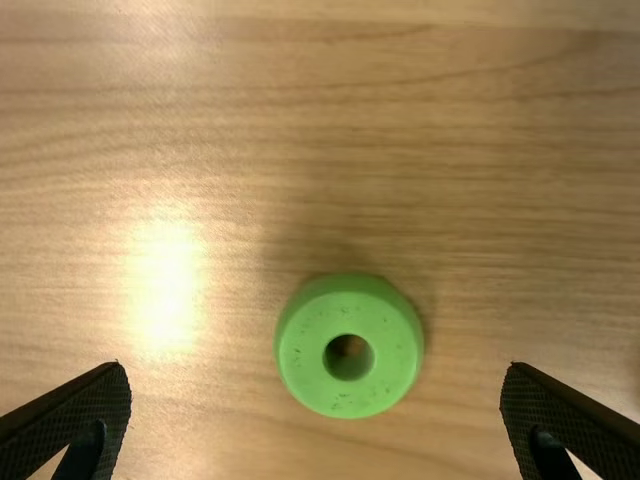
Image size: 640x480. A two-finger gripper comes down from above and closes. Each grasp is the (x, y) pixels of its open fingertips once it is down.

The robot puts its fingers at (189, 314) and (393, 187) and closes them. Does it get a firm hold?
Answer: No

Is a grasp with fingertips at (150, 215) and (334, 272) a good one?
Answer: No

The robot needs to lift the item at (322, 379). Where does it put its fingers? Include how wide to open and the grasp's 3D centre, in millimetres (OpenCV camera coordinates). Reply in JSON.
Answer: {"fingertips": [[250, 341], [449, 329]], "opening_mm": 74, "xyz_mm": [13, 35, 145]}

